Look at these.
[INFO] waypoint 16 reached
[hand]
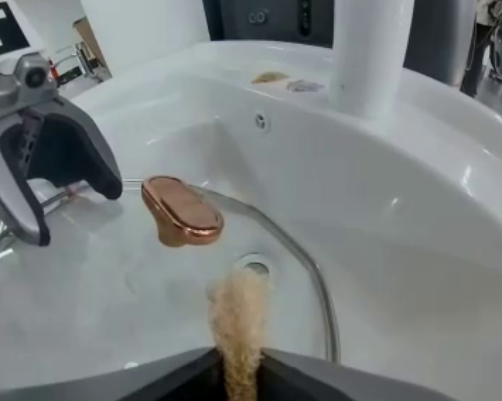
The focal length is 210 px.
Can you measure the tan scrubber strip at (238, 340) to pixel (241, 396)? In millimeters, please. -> ~28mm.
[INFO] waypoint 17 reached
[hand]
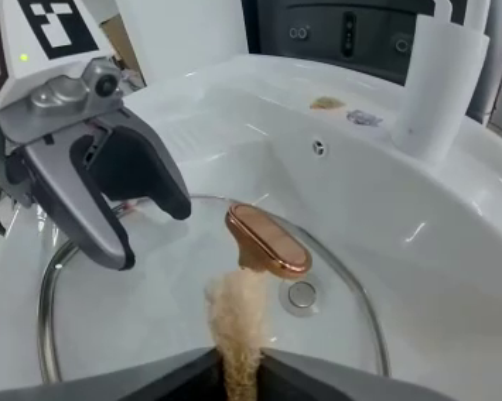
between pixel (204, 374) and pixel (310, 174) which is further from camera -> Pixel (310, 174).
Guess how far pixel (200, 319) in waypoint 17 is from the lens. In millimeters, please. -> ~246mm.
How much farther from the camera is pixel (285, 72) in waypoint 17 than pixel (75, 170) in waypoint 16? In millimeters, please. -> 179mm.
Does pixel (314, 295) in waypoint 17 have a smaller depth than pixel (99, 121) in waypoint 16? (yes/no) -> Yes.
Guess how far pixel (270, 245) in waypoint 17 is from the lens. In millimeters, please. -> ~138mm.
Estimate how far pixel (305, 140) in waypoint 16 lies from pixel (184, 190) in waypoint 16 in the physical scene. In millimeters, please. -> ~124mm.
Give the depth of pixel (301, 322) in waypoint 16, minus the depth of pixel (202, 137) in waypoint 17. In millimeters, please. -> -141mm.
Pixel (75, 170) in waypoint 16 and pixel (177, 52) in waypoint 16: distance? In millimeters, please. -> ~415mm.
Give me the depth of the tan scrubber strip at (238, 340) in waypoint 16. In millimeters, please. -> ~79mm.
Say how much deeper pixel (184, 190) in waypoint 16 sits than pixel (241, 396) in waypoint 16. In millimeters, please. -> ~81mm.
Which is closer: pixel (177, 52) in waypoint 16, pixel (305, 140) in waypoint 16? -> Pixel (305, 140) in waypoint 16.
